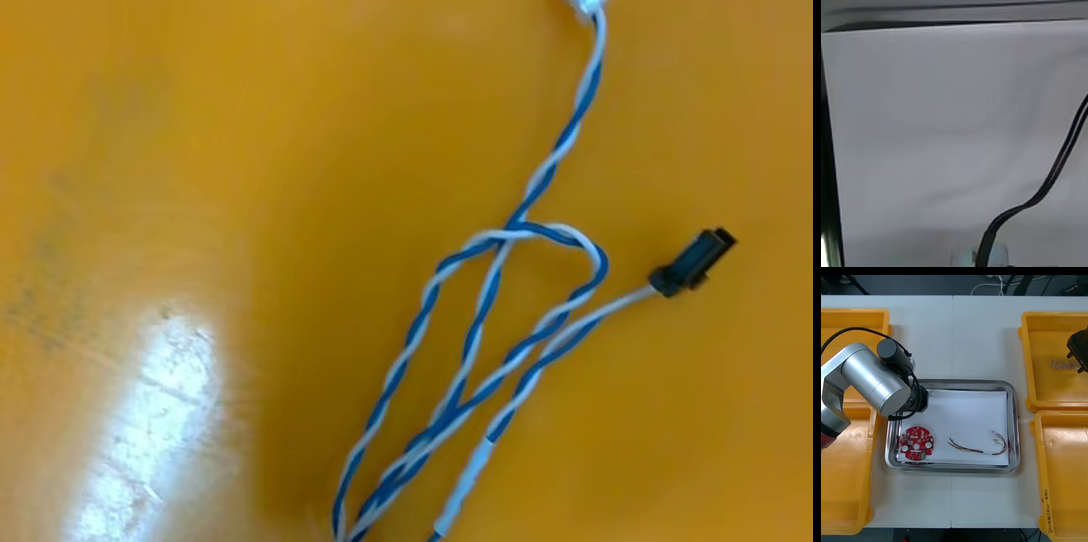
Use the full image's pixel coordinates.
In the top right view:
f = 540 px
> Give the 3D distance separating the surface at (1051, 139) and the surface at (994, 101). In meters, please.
About 0.015m
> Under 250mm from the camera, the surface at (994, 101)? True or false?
True
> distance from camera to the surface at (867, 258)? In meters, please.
About 0.124m
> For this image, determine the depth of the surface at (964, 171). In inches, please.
About 4.6in
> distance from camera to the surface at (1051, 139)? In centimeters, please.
About 11.5cm
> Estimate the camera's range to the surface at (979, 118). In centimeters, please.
About 11.2cm
